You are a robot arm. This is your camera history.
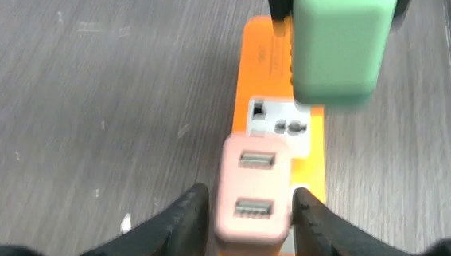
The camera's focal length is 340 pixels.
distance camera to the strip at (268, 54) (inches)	8
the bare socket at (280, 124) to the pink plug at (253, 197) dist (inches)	3
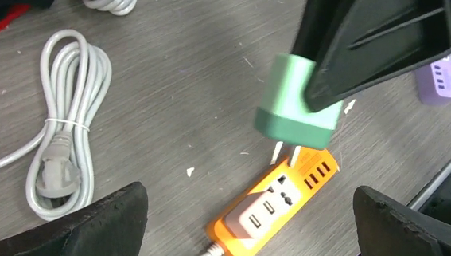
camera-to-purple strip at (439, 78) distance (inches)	19
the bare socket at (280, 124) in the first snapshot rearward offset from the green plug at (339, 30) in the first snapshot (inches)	3
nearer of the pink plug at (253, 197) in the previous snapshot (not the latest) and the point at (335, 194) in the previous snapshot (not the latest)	pink plug at (253, 197) in the previous snapshot (not the latest)
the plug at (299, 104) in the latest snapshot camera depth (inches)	7
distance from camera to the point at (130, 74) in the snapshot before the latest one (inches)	10
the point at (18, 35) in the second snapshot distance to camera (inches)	14
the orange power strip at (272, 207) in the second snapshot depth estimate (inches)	11
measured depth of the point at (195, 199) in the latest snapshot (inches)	14
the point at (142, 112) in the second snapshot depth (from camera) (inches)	14
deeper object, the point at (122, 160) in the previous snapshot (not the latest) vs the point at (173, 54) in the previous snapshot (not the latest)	point at (173, 54) in the previous snapshot (not the latest)
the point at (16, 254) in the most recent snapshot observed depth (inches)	3
